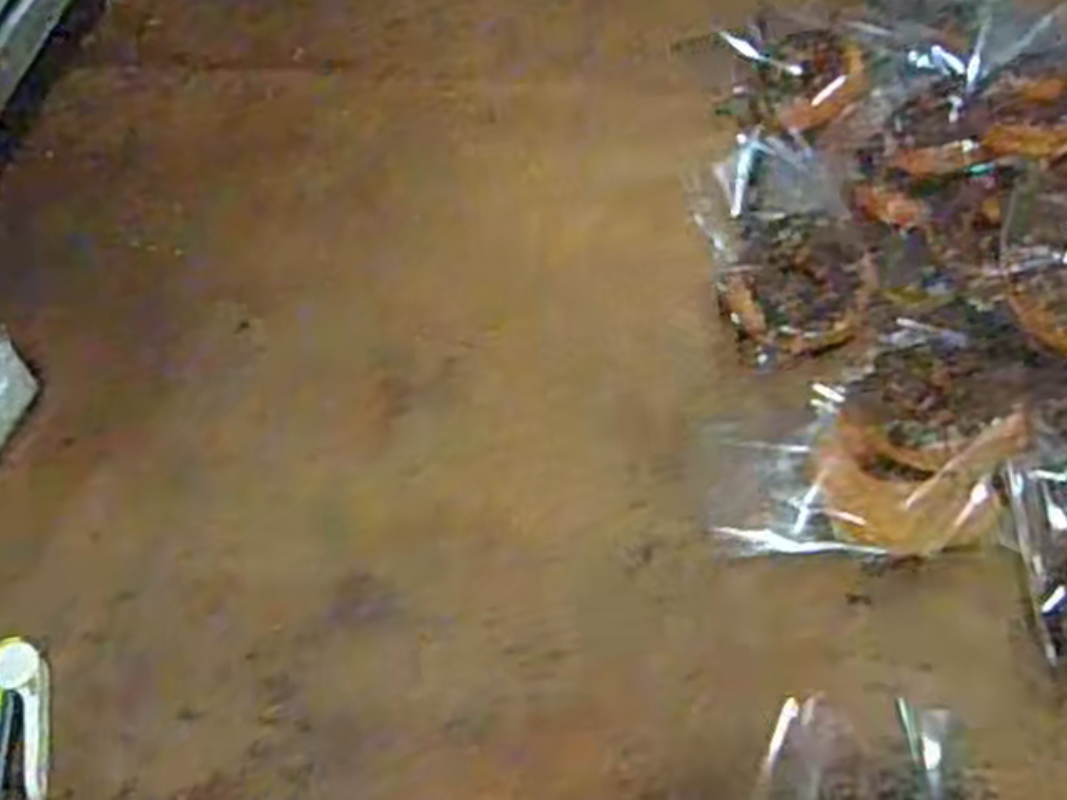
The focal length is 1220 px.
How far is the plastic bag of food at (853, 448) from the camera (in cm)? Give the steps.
Edge pixels: (705, 507), (1042, 418)
Physical size ≈ 20.8 cm
Size in pixels = √((1042 - 705)² + (507 - 418)²) = 349 px
Distance from the camera = focal length × physical size / size in pixels = 1220 × 20.8 / 349 = 72.7 cm
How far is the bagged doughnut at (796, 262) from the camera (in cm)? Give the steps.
Edge pixels: (742, 134), (839, 348)
Physical size ≈ 16.4 cm
Size in pixels = √((839 - 742)² + (348 - 134)²) = 235 px
Distance from the camera = focal length × physical size / size in pixels = 1220 × 16.4 / 235 = 85.1 cm
